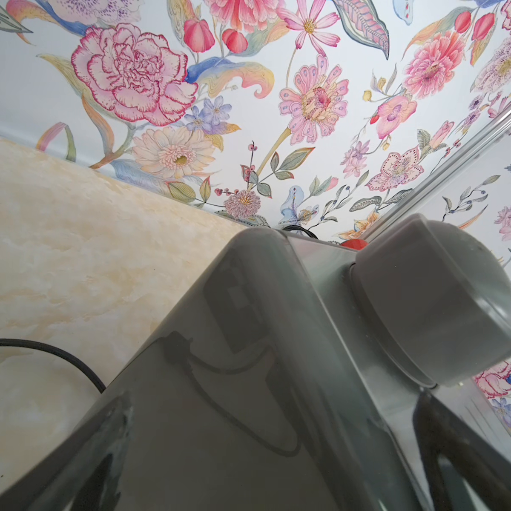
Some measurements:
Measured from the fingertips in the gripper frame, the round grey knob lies 6.5cm to the right, 2.3cm up and 3.9cm forward.
